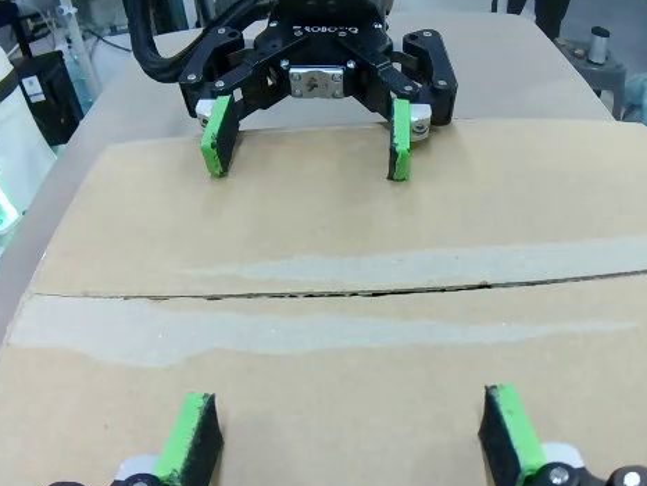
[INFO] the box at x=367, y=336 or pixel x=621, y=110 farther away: pixel x=621, y=110
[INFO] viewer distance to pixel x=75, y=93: 228.6 centimetres
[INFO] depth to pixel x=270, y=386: 16.5 centimetres
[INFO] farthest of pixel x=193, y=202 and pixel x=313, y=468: pixel x=193, y=202
